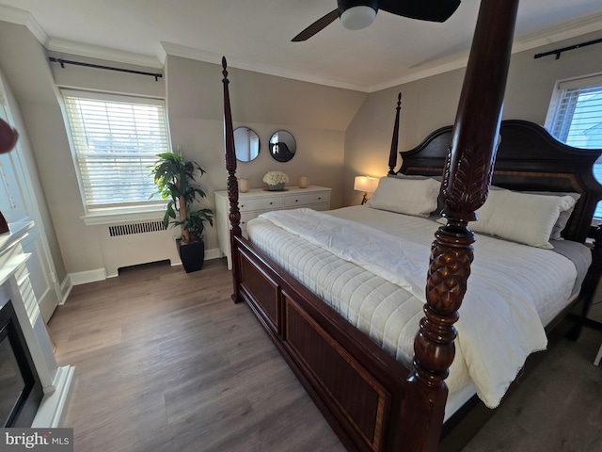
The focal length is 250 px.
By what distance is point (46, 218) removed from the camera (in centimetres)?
240

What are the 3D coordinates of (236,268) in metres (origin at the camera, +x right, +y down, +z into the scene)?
(-0.62, 0.41, 2.38)

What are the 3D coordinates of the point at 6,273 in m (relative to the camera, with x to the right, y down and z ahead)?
(-1.38, 0.22, 1.15)

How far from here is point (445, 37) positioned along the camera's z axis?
2143 mm

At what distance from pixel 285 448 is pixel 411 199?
2333mm

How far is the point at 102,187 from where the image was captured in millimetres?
2836

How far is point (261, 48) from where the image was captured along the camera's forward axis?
238cm

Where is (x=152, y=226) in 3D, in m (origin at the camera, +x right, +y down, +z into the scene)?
(-1.84, 0.01, 3.06)

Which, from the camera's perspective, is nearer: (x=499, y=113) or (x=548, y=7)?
(x=499, y=113)

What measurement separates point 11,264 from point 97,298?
1489 millimetres

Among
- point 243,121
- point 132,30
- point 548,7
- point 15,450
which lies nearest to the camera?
point 15,450

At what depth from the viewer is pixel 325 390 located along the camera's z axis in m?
1.34

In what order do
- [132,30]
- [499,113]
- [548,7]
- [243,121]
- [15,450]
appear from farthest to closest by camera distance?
[243,121]
[132,30]
[548,7]
[15,450]
[499,113]

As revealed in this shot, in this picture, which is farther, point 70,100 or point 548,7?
point 70,100

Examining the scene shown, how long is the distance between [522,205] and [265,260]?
1.97m

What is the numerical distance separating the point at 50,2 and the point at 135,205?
6.14 feet

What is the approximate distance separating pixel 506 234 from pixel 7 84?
4.20 meters

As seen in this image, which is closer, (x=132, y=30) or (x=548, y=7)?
(x=548, y=7)

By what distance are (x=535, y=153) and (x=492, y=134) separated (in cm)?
235

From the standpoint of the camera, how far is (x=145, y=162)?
297 cm

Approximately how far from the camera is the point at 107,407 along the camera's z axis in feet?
4.70

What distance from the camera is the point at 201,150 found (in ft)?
10.3

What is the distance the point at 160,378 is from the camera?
5.33 ft
